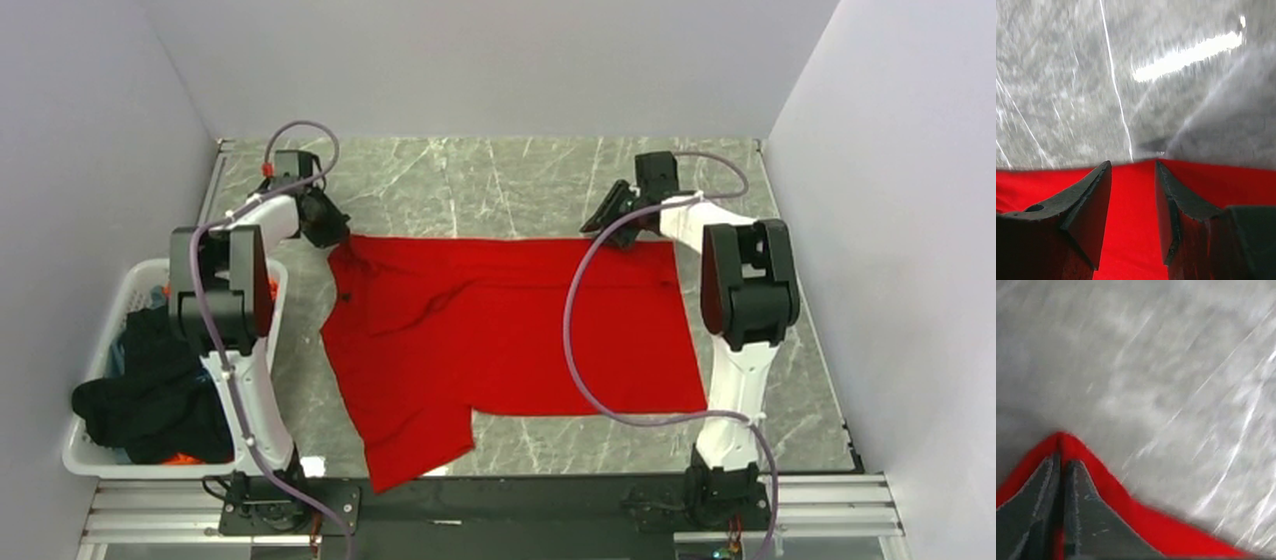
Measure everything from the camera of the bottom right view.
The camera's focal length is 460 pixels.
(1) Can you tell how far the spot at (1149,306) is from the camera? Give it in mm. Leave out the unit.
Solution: 149
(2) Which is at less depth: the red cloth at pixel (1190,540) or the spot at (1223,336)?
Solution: spot at (1223,336)
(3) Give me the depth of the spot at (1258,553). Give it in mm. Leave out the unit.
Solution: 239
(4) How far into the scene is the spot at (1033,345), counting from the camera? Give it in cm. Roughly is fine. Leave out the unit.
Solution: 13
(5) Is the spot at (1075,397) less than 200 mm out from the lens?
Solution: yes
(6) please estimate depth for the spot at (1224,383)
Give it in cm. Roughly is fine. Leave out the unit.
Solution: 18
